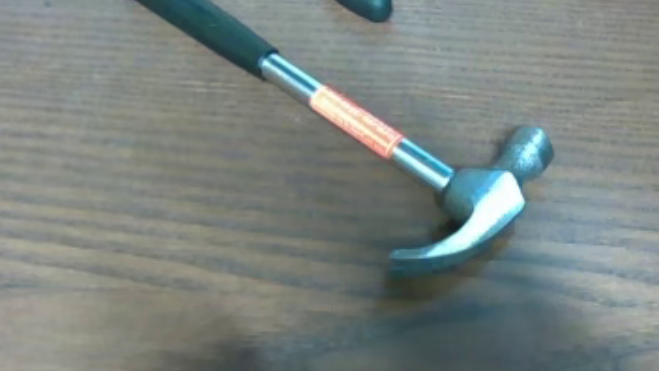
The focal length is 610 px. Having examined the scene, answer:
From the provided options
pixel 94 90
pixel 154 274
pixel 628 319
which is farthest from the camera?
pixel 94 90

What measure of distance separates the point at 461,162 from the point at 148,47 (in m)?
0.126

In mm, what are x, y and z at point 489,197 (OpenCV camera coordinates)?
(48, 4, 178)

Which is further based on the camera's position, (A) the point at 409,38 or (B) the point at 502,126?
(A) the point at 409,38

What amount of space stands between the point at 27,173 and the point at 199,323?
0.084 m

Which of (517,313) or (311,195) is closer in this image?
(517,313)

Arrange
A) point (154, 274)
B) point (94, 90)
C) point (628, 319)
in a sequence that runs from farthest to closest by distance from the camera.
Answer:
point (94, 90) → point (154, 274) → point (628, 319)

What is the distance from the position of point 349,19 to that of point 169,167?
0.089 m

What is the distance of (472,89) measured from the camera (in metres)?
0.219

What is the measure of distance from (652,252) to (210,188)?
0.472 feet

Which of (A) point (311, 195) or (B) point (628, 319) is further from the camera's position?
(A) point (311, 195)

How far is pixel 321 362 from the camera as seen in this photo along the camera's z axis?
174 millimetres

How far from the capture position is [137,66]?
0.236m

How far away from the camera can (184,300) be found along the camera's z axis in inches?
7.36

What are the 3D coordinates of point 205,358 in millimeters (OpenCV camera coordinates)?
(-36, 51, 177)

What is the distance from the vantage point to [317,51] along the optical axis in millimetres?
233

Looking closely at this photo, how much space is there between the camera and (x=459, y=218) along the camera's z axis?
184 millimetres

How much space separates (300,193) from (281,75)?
0.148ft

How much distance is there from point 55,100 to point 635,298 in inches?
8.25

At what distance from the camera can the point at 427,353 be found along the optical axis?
6.78 inches

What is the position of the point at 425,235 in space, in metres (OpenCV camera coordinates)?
(0.031, 0.016, 0.191)

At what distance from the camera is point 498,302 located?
0.178 meters

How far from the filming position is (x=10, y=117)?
22.8 cm
